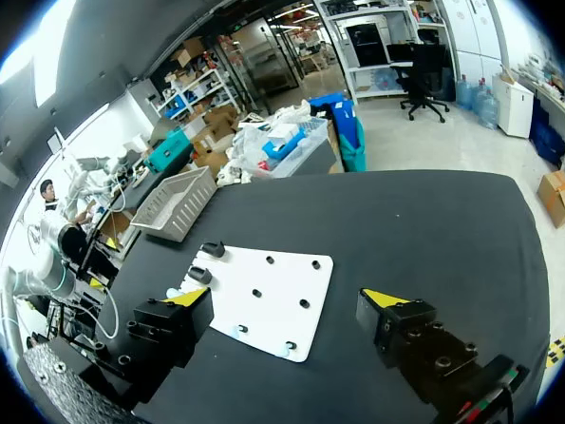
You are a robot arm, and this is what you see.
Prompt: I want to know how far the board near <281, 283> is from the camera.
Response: 0.29 meters

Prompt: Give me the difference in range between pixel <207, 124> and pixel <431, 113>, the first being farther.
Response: 1.17 meters

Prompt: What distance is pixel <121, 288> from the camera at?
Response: 0.49 meters

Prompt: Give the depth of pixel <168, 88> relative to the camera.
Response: 3.35 meters

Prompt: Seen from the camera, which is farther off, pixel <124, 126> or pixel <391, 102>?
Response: pixel <124, 126>

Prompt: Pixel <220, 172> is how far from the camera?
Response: 1.04 meters

